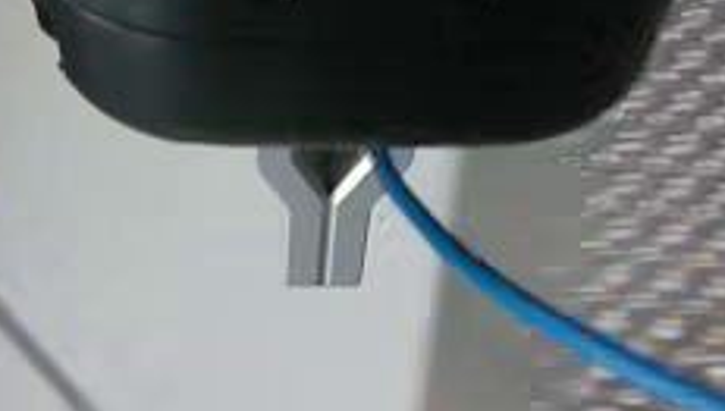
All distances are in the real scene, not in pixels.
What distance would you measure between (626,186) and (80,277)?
0.269 metres

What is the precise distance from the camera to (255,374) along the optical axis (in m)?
0.441

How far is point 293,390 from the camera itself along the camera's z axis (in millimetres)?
434

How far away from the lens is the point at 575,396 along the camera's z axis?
0.401 meters

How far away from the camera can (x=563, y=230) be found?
16.73 inches

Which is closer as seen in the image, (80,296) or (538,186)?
(538,186)

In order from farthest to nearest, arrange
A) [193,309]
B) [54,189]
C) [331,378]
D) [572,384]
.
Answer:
1. [54,189]
2. [193,309]
3. [331,378]
4. [572,384]

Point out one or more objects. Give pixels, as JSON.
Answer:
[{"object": "cable", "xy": [585, 349]}]

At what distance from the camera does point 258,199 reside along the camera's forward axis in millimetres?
473

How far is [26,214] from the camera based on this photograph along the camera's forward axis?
1.663 ft

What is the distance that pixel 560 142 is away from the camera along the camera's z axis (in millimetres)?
438

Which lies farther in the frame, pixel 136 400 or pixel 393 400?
pixel 136 400

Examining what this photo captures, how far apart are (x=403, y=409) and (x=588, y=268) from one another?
9.9 cm

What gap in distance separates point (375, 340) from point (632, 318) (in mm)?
108

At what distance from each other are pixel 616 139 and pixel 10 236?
12.36 inches

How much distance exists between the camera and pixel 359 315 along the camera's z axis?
17.22 inches

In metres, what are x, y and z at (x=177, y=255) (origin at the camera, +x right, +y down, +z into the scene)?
(-0.093, 0.025, 0.474)

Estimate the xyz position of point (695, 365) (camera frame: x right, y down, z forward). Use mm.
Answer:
(130, 63, 393)
